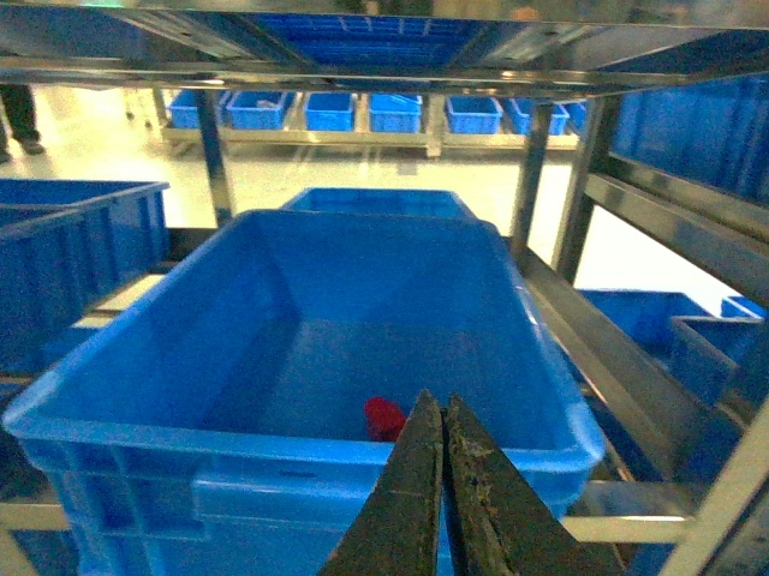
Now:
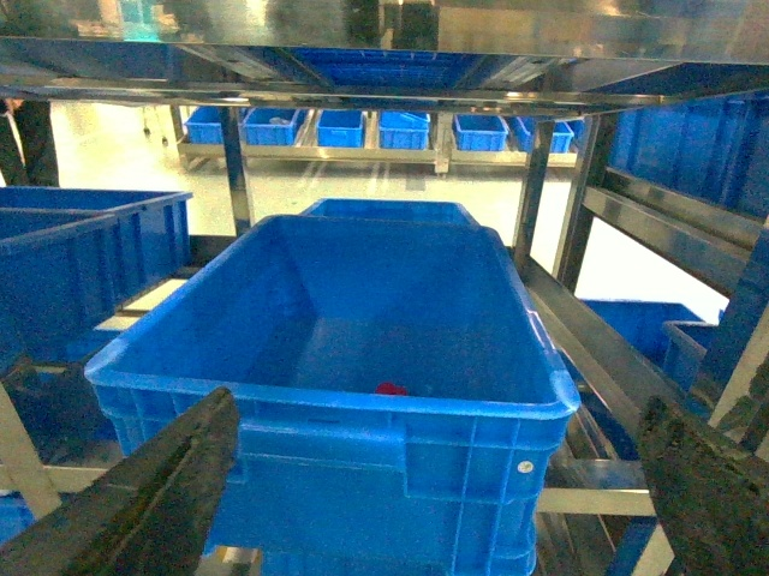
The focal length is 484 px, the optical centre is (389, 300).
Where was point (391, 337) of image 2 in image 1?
[381, 341]
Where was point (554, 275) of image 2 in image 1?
[553, 266]
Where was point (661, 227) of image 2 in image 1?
[667, 216]
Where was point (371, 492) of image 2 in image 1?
hidden
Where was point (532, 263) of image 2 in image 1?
[530, 254]
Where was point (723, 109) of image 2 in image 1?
[741, 89]
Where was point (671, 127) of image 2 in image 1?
[679, 109]
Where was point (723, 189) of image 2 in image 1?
[739, 176]
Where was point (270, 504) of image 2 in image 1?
[238, 563]
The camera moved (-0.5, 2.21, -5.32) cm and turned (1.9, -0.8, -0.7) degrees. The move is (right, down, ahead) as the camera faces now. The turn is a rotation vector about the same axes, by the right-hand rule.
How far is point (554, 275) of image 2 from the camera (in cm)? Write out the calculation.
Same point in image 1: (553, 266)
Lens distortion: small
Corrected for the turn = (553, 266) rotated by (-1.9, 0.8, 0.7) degrees = (561, 284)
Shift in y = 284 - 275 = 9 px, too small to triangulate
Depth ≈ 108.7 cm
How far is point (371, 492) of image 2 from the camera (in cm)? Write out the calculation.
Same point in image 1: hidden, so can't triangulate
Depth ≈ 32.0 cm
